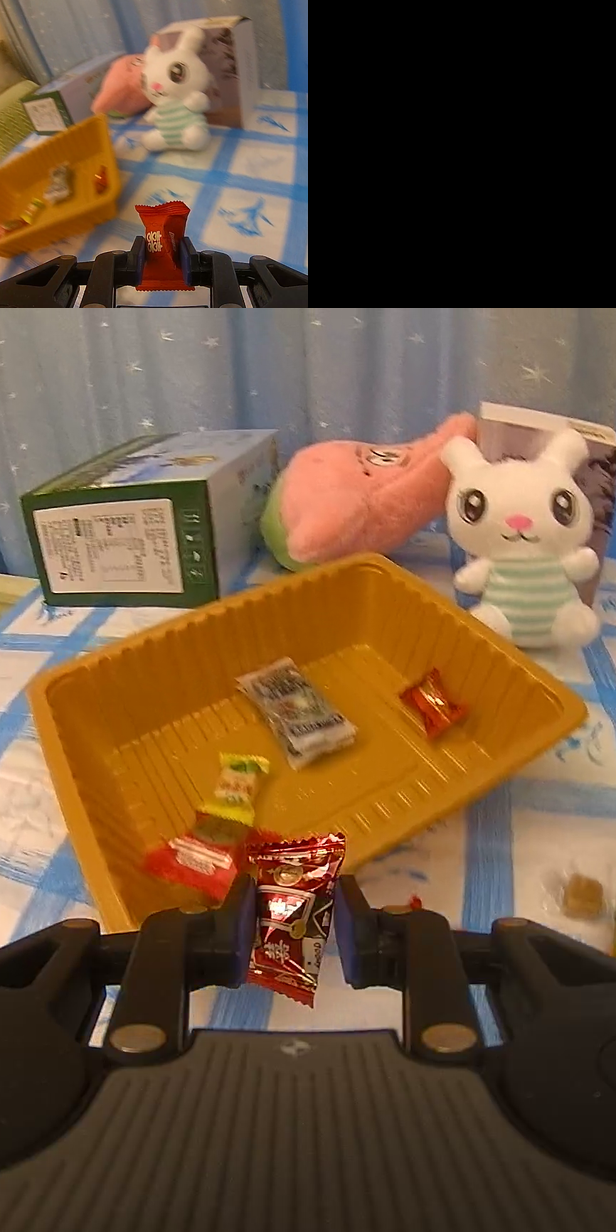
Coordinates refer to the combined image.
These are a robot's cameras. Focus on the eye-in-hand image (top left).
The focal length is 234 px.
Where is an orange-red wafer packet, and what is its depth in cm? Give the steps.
Pixel: (163, 242)
Edges: (164, 203), (165, 291)
Span in pixels = √((165 - 164)² + (291 - 203)²) = 88 px
Actual span ≈ 5.4 cm
Distance = focal length · actual span / span in pixels = 234 · 5.4 / 88 = 14.4 cm
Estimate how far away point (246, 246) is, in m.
0.237
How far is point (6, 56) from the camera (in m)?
1.150
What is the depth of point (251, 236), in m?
0.242
